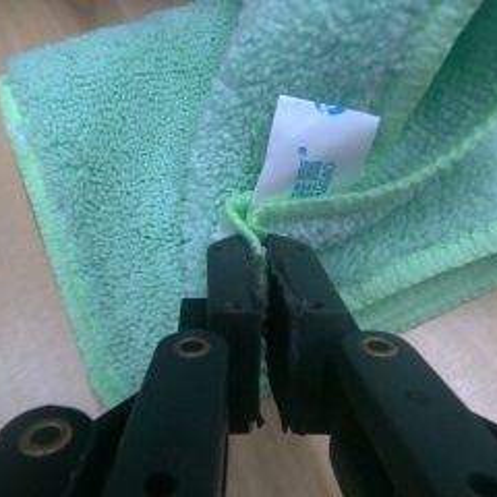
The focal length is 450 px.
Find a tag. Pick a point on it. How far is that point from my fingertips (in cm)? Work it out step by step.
Where the fingertips would meet: at (252, 274), depth ≈ 11.2 cm
Tag: at (317, 148), depth ≈ 9.4 cm
Forward = object depth - fingertip depth = 9.4 - 11.2 = -1.8 cm
Right of the fingertips ≈ 1.2 cm
Down from the fingertips ≈ -2.7 cm
Straight-line distance = √(forward² + right² + down²) = √((-1.8)² + 1.2² + (-2.7)²) = 3.5 cm
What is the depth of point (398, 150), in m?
0.096
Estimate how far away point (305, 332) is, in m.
0.069
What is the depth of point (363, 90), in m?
0.091
